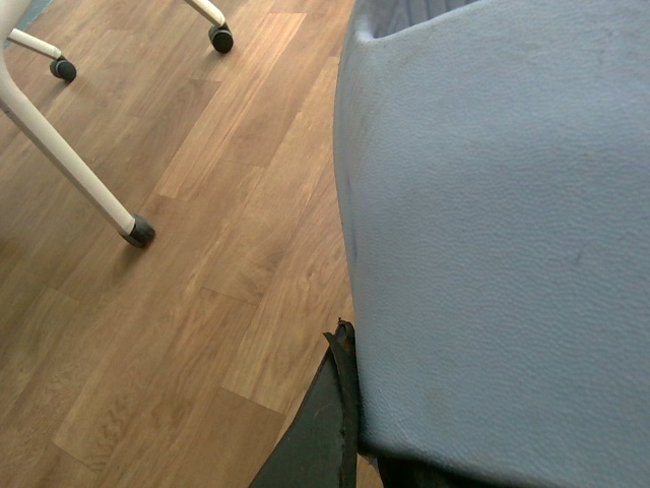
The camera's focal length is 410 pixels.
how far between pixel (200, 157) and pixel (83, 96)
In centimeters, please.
That's roughly 48.1 centimeters.
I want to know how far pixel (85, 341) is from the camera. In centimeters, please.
Estimated at 67.4 centimeters.
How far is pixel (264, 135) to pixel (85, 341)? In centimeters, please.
The distance is about 47.7 centimeters.
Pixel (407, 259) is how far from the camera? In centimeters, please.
6.8 centimeters.
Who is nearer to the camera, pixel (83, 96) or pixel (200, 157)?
Closer: pixel (200, 157)
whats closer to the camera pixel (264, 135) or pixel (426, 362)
pixel (426, 362)
